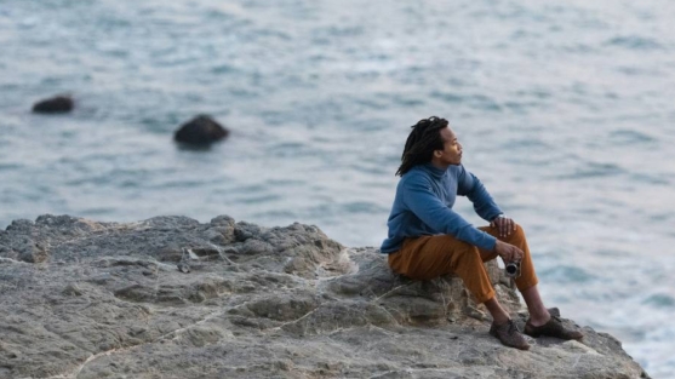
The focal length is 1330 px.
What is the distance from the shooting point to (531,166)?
2303 centimetres

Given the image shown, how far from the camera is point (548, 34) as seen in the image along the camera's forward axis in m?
29.9

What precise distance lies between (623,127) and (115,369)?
716 inches

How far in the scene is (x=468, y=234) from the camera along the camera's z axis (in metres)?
8.22

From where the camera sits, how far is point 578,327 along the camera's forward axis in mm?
8904

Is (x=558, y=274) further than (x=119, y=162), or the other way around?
(x=119, y=162)

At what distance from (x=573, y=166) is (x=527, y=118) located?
239cm

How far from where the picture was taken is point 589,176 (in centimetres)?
2256

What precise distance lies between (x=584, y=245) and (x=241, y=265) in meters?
11.3

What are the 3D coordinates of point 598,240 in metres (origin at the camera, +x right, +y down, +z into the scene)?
(3.90, 0.76, 19.91)

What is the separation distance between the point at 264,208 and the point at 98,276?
12448 mm

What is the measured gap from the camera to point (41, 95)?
2637 centimetres

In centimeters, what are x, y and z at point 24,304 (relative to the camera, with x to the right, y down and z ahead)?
(-195, 72, 841)

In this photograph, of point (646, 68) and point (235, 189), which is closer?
point (235, 189)

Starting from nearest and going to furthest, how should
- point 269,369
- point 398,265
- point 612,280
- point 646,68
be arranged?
point 269,369 < point 398,265 < point 612,280 < point 646,68

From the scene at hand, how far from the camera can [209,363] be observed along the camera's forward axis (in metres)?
7.67

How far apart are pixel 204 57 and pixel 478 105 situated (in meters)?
6.46

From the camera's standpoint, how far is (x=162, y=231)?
9.88 metres

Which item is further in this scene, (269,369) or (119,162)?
(119,162)

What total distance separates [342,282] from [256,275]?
0.59m

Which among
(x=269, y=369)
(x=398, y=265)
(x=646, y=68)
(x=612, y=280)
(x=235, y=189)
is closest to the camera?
(x=269, y=369)

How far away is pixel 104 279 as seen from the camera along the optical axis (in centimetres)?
888

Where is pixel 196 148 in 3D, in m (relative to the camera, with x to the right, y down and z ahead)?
(-2.52, -0.74, 23.98)
